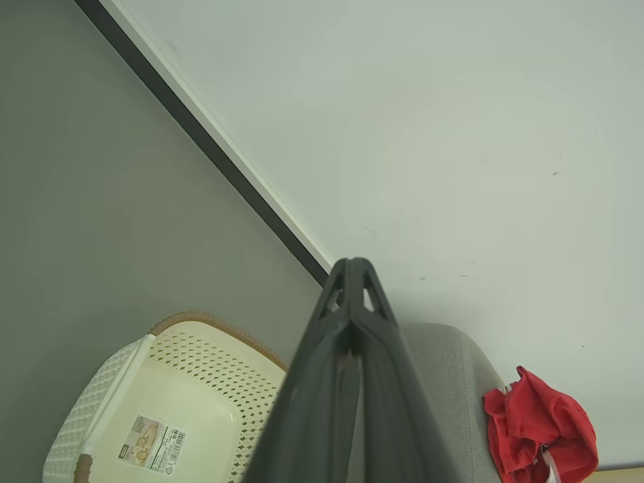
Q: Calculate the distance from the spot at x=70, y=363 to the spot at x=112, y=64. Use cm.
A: 49.9 cm
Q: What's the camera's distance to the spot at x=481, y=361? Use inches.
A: 26.5 in
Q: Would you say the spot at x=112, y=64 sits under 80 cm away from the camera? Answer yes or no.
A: yes
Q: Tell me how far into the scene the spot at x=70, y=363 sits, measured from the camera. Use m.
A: 0.408 m
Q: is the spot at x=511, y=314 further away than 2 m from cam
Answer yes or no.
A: no
